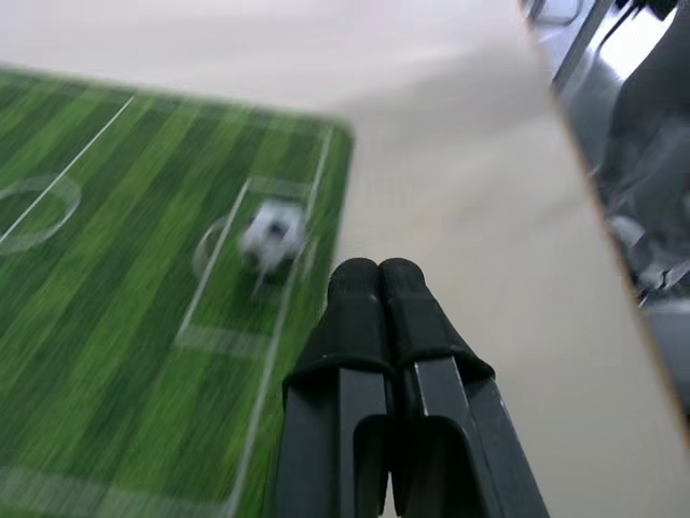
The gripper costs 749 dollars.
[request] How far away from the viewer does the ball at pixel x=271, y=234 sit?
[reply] 16.1 centimetres
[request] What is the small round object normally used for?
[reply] It looks like a small soccer ball, normally used for playing soccer or similar games.
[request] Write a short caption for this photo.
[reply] A black gripper reaches over a pale table beside a small soccer ball on a green pitch-patterned mat.
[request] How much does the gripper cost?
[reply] 749 dollars
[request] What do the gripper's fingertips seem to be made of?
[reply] They seem to be made of black rubber or plastic.
